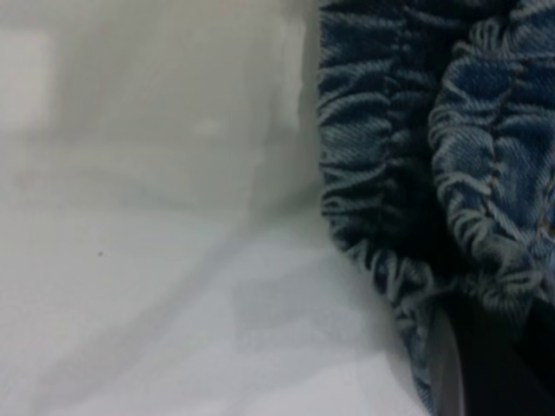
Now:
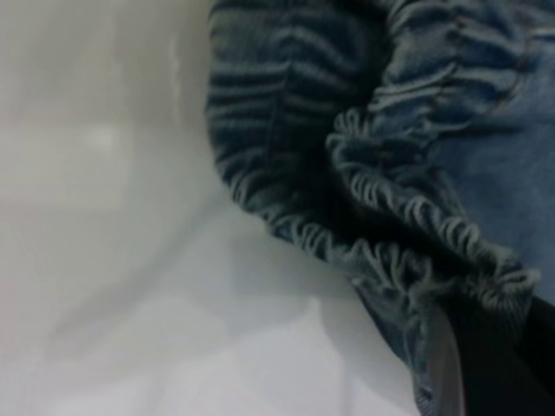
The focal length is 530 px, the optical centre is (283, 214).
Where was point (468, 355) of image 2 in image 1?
on the gripper
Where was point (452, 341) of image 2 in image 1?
on the gripper
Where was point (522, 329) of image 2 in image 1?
on the gripper
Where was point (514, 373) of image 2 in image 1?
on the gripper
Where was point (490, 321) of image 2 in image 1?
on the gripper
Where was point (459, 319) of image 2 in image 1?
on the gripper
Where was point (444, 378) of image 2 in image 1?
on the gripper
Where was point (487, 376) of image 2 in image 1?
on the gripper
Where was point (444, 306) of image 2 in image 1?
on the gripper
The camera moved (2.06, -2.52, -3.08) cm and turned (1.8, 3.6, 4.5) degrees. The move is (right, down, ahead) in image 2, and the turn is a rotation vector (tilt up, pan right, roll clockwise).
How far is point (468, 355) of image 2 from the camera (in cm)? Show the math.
Same point in image 1: it moves with the camera, so can't triangulate
Depth ~ 9.8 cm
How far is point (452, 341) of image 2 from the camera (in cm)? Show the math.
Same point in image 1: it moves with the camera, so can't triangulate
Depth ~ 10.5 cm
